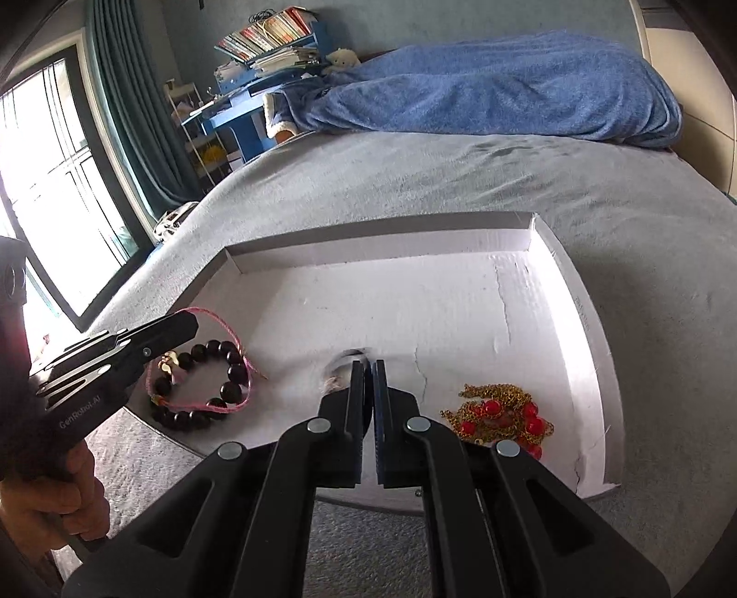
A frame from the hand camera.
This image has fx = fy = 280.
Tell me how far into the scene the surface at x=567, y=309 sits, measured from the camera. Round it. Answer: about 0.13 m
Tell me how far into the scene the surface at x=477, y=437 sits, measured from the camera. Round it. Answer: about 0.11 m
Tell me how far into the scene the surface at x=308, y=129 sits, measured from the camera. Round it. Answer: about 0.81 m
Tell me how far into the scene the surface at x=166, y=220 sits, measured from the camera. Round it. Answer: about 1.41 m
Tell me how far into the scene the surface at x=224, y=384 sits, measured from the camera. Round it. Answer: about 0.16 m
Tell me how far into the scene the surface at x=482, y=412 sits, measured from the camera. Round it. Answer: about 0.12 m
Camera distance of the surface at x=426, y=192? Round it. Answer: about 0.33 m
Could you tell me how far apart the surface at x=426, y=192 and the surface at x=477, y=437 really are? Round it. Answer: about 0.30 m
